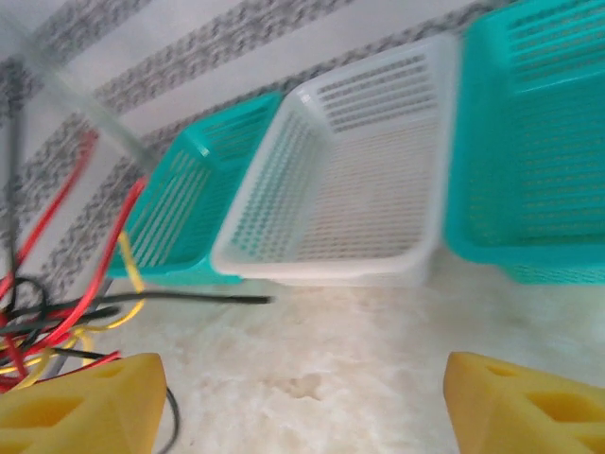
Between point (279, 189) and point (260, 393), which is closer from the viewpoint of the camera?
point (260, 393)

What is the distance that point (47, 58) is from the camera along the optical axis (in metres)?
0.732

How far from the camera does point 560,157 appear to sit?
1.298 feet

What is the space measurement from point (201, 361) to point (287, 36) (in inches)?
19.74

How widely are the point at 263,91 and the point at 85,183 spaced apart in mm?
444

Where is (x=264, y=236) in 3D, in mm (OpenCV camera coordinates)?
(-51, 8, 493)

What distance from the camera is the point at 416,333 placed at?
368 millimetres

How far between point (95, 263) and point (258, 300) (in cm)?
48.2

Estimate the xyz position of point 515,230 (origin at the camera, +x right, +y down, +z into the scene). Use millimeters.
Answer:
(214, -1, 371)

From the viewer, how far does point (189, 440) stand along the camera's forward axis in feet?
1.410

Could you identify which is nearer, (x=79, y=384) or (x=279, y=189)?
(x=79, y=384)

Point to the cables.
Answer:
[57,318]

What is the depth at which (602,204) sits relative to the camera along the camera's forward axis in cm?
34.4

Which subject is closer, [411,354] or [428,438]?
[428,438]

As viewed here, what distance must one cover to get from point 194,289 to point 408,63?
461 millimetres

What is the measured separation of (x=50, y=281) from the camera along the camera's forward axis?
2.386 ft

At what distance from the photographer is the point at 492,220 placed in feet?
1.171

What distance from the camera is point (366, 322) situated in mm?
404
